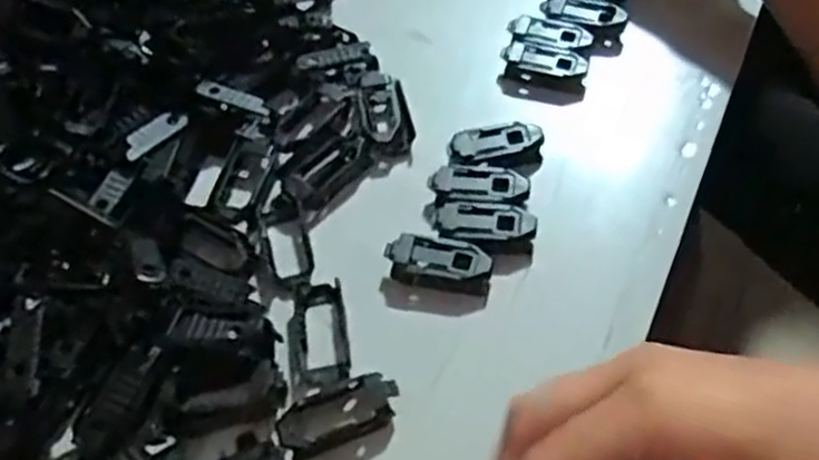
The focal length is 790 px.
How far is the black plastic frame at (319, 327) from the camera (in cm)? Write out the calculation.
Edge pixels: (311, 284), (319, 396)
Real span ≈ 5.1 cm
Apparent span = √((319 − 311)² + (396 − 284)²) = 112 px
Depth = focal length × real span ÷ apparent span = 790 × 5.1 ÷ 112 = 36.0 cm
